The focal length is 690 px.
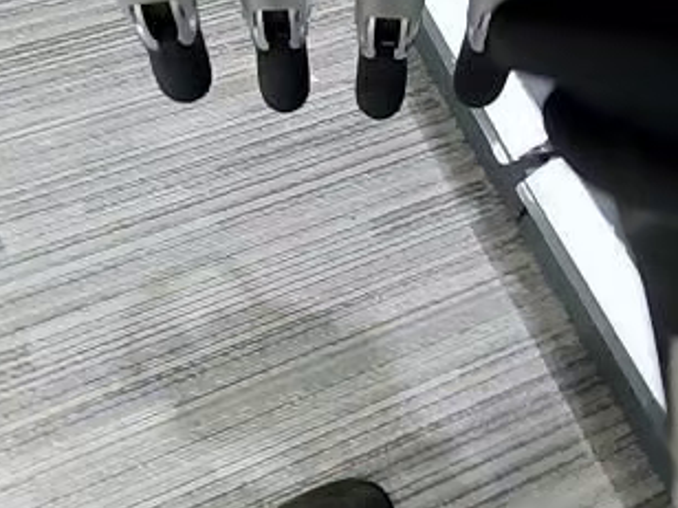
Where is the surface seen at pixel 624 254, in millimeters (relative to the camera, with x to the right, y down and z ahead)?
(196, 0, 455)

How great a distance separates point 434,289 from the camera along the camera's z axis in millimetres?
608

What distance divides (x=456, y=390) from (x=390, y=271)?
119 mm

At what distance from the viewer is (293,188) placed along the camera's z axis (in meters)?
0.643

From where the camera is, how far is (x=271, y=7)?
0.155m

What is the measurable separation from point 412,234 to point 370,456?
0.200 meters

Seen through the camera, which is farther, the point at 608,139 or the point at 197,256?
the point at 197,256

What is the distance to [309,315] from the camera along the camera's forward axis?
598 mm

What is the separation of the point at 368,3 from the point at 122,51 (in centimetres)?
62.4

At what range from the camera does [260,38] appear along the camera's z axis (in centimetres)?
18.0

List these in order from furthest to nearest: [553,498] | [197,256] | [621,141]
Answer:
[197,256] → [553,498] → [621,141]

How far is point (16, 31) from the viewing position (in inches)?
27.59

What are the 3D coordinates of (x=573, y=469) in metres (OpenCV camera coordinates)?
(0.192, 0.176, 0.553)

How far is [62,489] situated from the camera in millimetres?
544

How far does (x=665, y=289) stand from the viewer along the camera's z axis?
92 mm

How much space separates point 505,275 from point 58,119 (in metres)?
0.449

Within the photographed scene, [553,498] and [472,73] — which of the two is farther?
[553,498]

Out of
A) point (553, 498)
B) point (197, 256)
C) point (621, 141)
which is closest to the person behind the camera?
point (621, 141)

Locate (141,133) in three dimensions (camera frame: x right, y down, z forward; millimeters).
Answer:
(-188, -117, 660)

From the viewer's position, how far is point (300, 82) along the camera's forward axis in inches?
8.51

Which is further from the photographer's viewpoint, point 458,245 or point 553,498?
point 458,245

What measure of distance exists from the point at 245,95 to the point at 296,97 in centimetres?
47.1

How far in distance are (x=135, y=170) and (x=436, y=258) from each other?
293 millimetres
